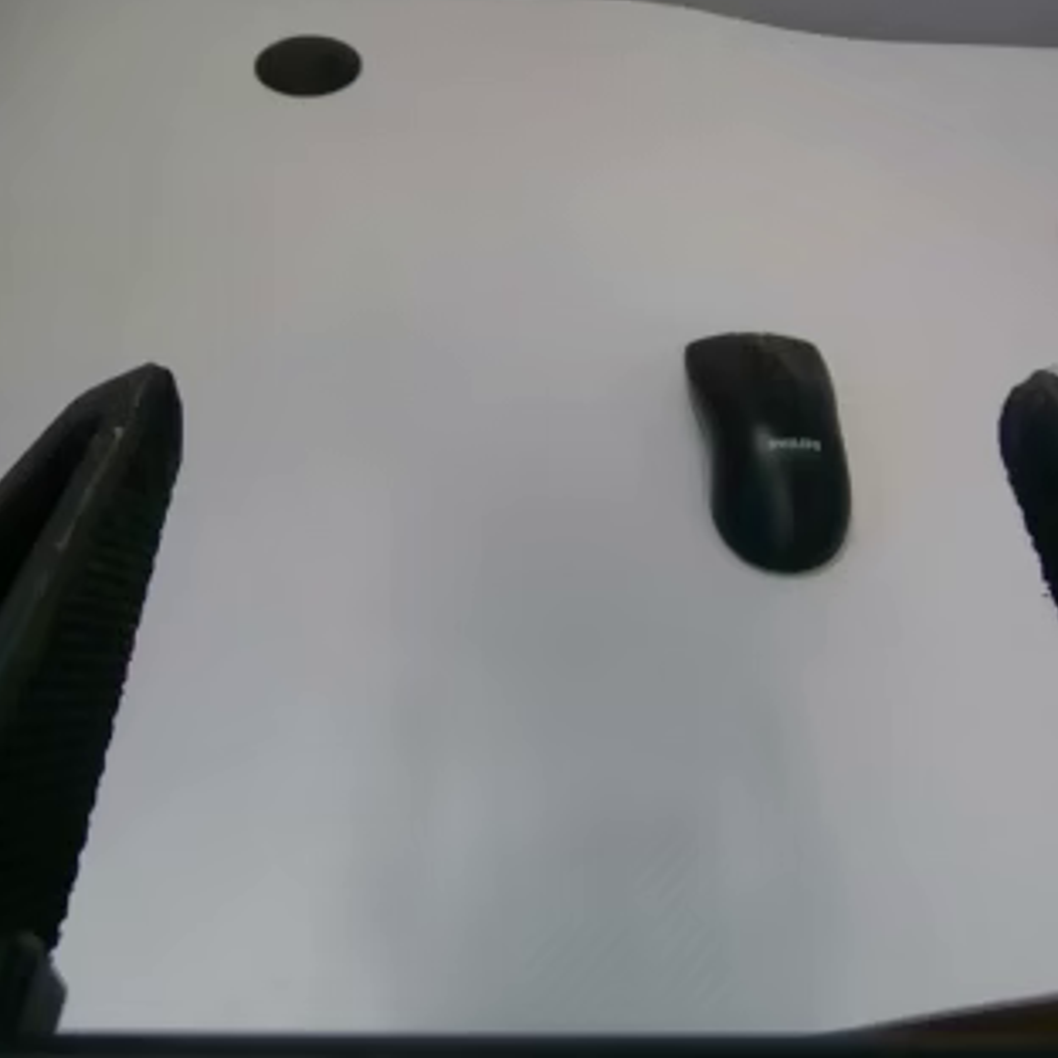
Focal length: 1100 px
**how wide would u say the black mouse at (761, 378) is**
To grasp the black mouse at (761, 378), the gripper must open about 1.9 inches.

**I want to know how far the black mouse at (761, 378) is from the camera.**
Along the camera's viewing axis, the black mouse at (761, 378) is 17.4 inches out.

